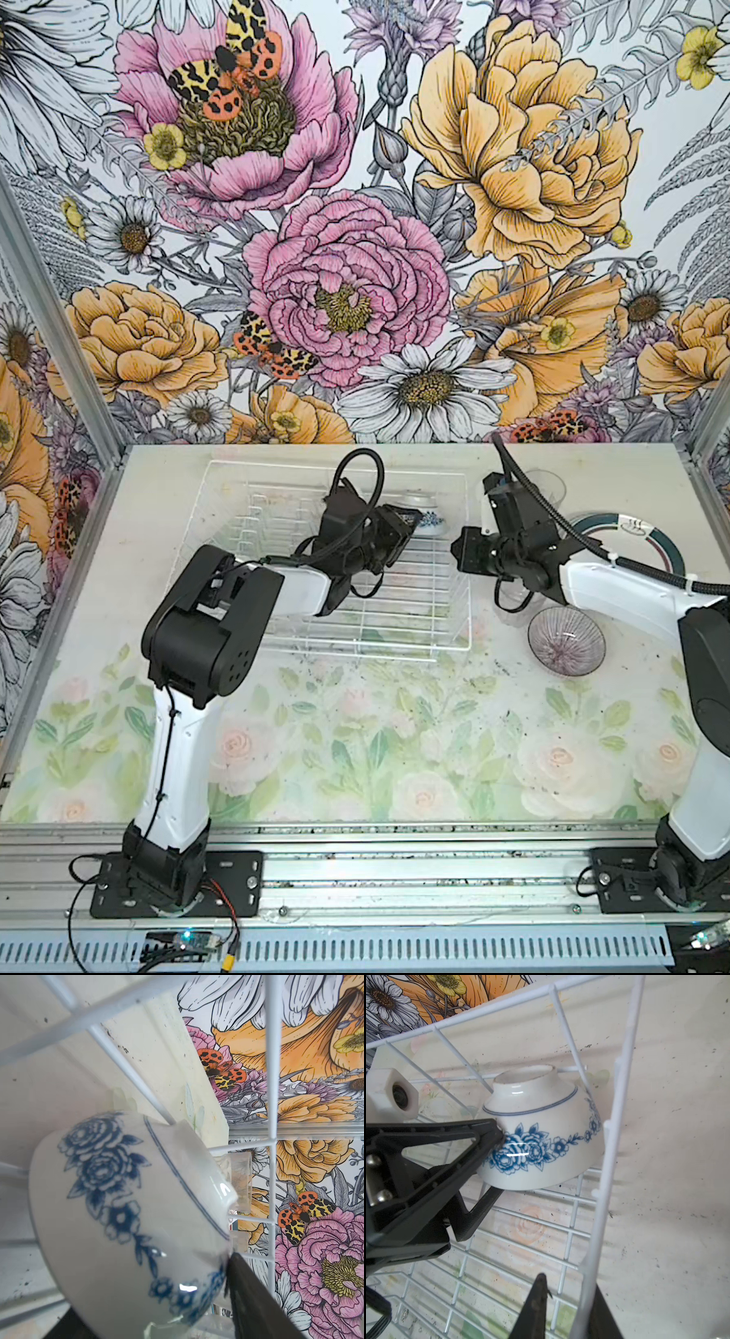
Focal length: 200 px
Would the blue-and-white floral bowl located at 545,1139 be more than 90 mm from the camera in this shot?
Yes.
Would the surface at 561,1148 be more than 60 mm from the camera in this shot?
Yes.
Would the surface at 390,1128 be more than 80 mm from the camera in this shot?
Yes.
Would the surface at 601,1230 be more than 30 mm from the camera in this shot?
Yes.
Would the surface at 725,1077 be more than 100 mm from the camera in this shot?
Yes.
